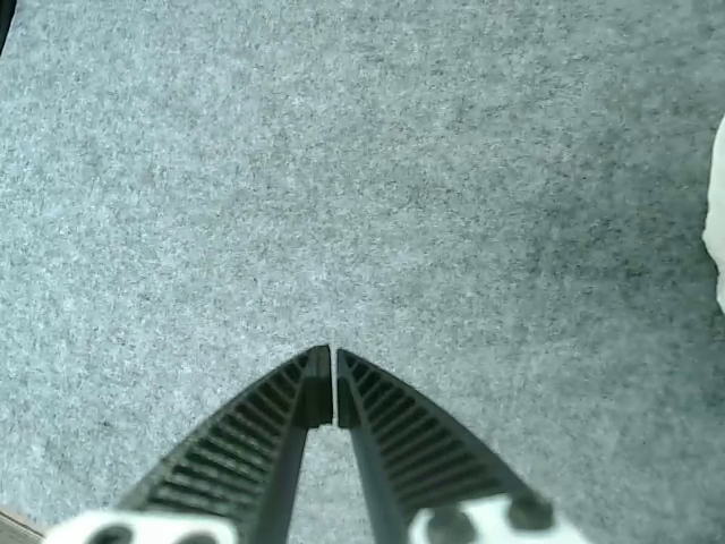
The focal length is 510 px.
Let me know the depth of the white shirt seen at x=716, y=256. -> 227 mm.
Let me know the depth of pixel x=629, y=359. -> 238 mm.
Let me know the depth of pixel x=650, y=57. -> 242 mm.
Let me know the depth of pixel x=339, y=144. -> 282 mm.
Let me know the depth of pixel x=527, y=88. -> 257 mm.
